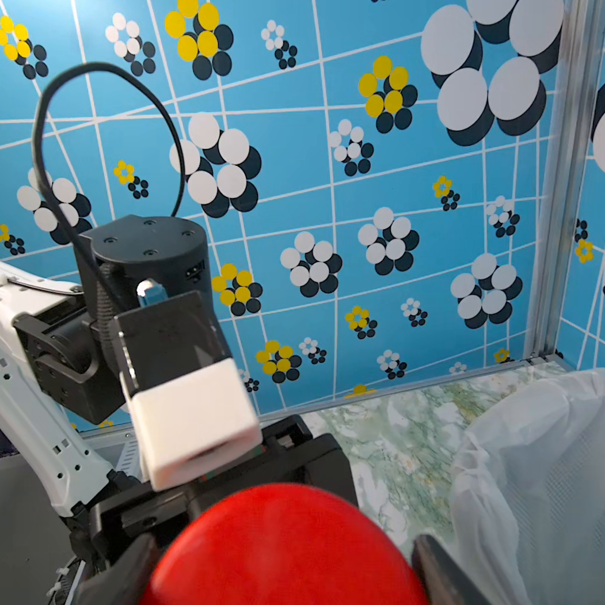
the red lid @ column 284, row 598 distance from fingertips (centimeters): 2.2
